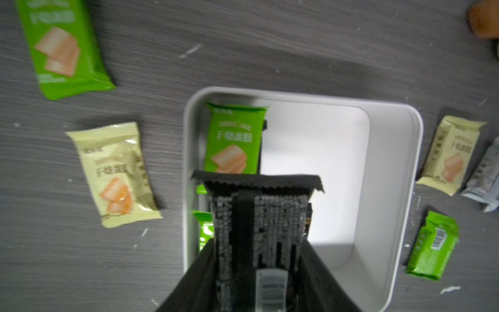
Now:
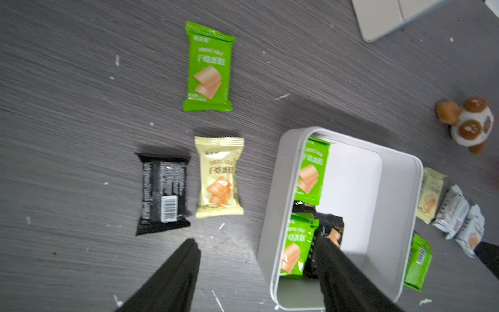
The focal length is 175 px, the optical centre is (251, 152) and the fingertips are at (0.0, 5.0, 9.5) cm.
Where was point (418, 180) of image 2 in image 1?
[416, 142]
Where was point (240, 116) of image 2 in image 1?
[133, 92]
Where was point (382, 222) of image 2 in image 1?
[371, 204]
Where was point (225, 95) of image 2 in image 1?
[90, 66]
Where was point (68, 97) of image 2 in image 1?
out of view
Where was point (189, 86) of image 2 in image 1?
[35, 64]
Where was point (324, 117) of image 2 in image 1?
[264, 69]
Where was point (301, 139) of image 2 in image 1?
[189, 111]
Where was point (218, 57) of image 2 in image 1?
[62, 11]
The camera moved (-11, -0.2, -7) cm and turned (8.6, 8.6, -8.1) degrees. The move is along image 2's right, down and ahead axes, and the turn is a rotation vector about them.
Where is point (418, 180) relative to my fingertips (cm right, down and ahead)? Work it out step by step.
In image 1: (416, 142)
Lens distortion: small
Corrected for the turn = (416, 142) rotated by (-8.6, -8.6, 8.1) degrees = (372, 187)
Disparity in x = 372 - 418 = -46 px
Pixels from centre = 372 - 251 = 121 px
Depth = (focal length * move right - pixels from centre * move ahead) / disparity = (175 * (-11) - 121 * (-7)) / (-46) = (-1925 - (-847)) / (-46) = -1078 / (-46) = 23.4 cm
Right of the camera ~ 22.5 cm
Down from the camera ~ 3.6 cm
Offset = (right, down, depth) - fingertips = (22.5, 3.6, 23.4) - (0.0, 5.0, 9.5) = (22.5, -1.4, 13.9) cm
Between the fingers? no
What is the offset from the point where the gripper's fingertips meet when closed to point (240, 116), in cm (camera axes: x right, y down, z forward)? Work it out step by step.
In image 1: (133, 92)
Lens distortion: small
Corrected for the turn = (133, 92) rotated by (-8.6, -8.6, 8.1) degrees = (107, 96)
Disparity in x = 107 - 240 = -133 px
Pixels from centre = 107 - 251 = -144 px
Depth = (focal length * move right - pixels from centre * move ahead) / disparity = (175 * (-11) - (-144) * (-7)) / (-133) = (-1925 - 1008) / (-133) = -2933 / (-133) = 22.1 cm
Right of the camera ~ -1.4 cm
Down from the camera ~ -4.2 cm
Offset = (right, down, depth) - fingertips = (-1.4, -4.2, 22.1) - (0.0, 5.0, 9.5) = (-1.4, -9.2, 12.6) cm
Between the fingers? no
